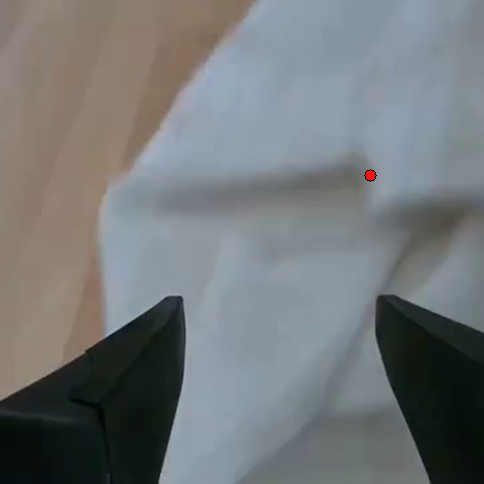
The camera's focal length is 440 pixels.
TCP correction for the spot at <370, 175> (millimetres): 58 right, then 14 up
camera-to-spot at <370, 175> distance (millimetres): 226
